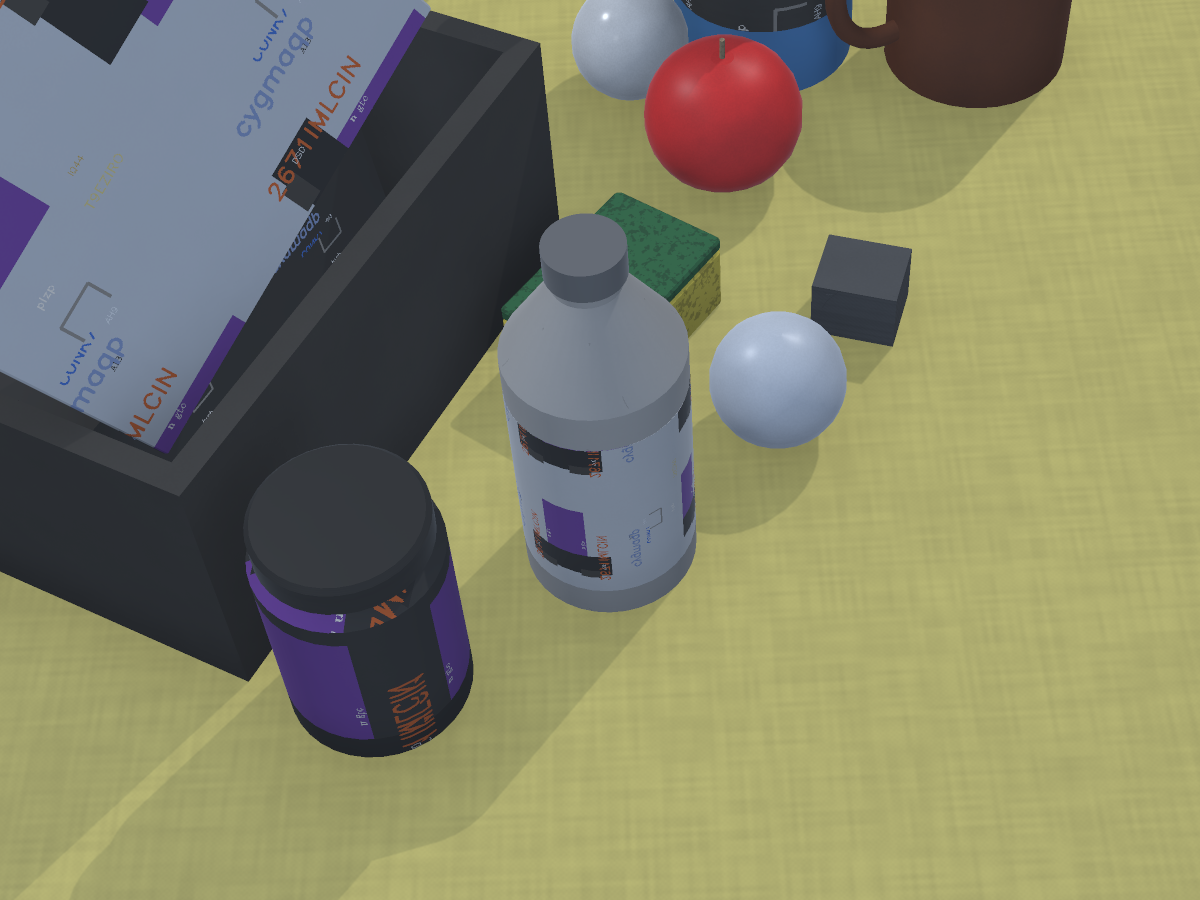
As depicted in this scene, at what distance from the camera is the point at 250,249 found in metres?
0.718

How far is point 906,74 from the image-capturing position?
961mm

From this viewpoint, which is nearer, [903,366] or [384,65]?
[384,65]

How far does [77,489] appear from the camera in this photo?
717 millimetres

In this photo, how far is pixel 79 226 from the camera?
0.668 meters

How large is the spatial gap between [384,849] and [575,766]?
0.077m

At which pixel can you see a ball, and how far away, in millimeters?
(778, 379), 788 millimeters

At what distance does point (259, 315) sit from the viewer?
2.710ft

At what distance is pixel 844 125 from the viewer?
0.951m

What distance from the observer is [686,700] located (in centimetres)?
75.6

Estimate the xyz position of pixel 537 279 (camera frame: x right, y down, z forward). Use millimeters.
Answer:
(-27, -73, 843)

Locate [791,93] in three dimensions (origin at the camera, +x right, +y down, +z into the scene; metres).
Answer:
(0.086, -0.161, 0.892)

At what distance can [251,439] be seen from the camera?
2.336ft

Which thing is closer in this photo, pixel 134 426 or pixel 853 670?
pixel 134 426

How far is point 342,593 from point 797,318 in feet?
0.788

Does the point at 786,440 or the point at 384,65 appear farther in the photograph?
the point at 786,440

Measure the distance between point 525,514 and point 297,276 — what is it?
0.160 metres

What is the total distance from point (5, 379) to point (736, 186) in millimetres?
334
